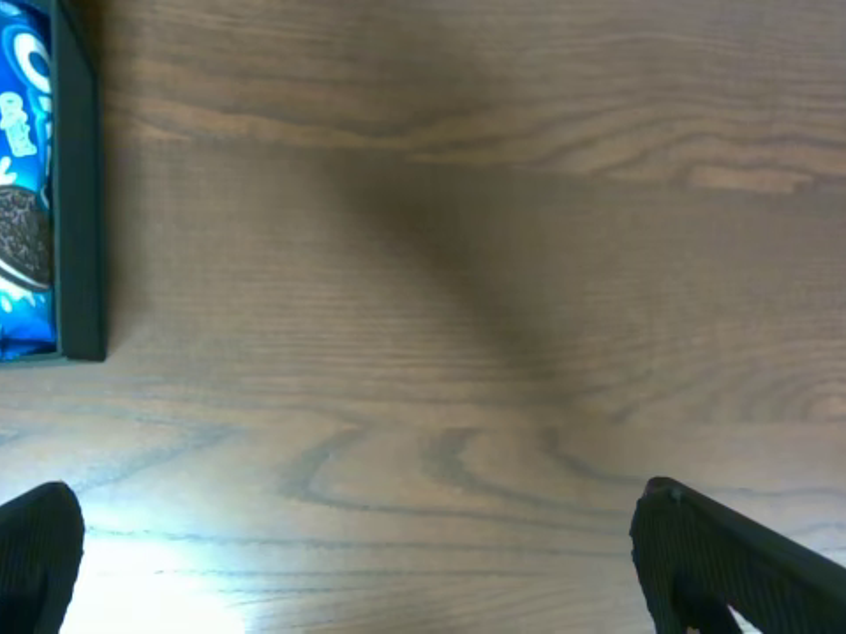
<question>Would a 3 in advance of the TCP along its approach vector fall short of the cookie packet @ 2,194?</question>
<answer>Yes.</answer>
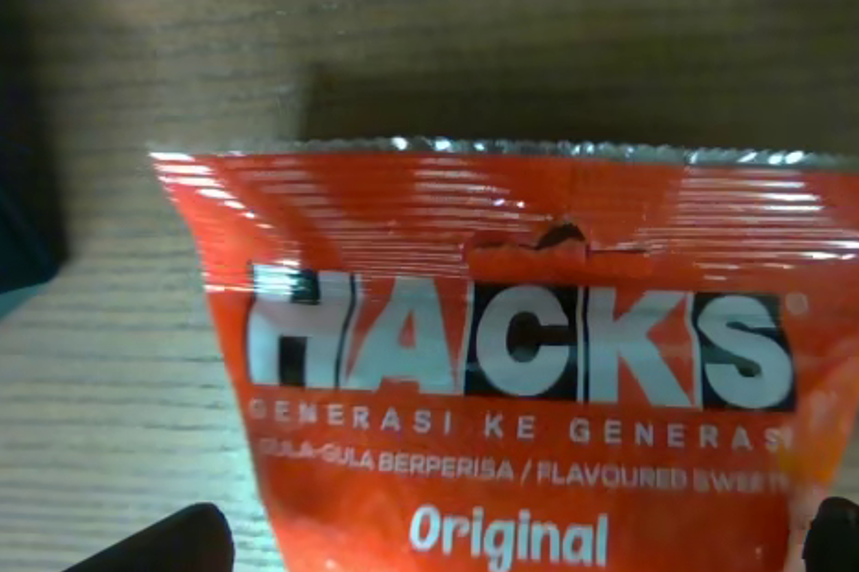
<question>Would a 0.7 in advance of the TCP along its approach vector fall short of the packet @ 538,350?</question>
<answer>No.</answer>
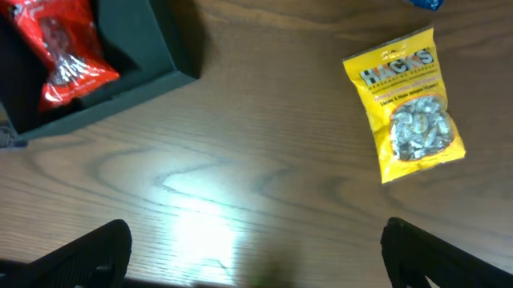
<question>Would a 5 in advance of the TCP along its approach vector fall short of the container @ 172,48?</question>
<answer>Yes.</answer>
